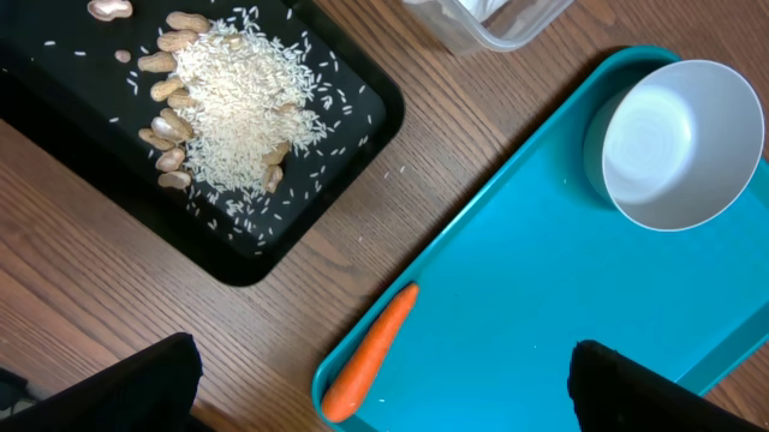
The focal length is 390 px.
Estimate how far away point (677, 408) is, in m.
0.063
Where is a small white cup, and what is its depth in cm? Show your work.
Location: (674, 138)
Opposite edges: (638, 82), (720, 212)
Span in the image = sqrt((720 - 638)**2 + (212 - 82)**2) = 154 px
Physical span ~ 11.5 cm
Depth = focal length * physical span / span in the image = 390 * 11.5 / 154 = 29.1 cm
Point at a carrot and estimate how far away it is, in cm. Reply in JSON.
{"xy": [345, 395], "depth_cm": 32.2}
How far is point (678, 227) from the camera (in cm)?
29.6
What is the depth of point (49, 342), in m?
0.322
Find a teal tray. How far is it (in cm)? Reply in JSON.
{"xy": [541, 274], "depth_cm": 34.2}
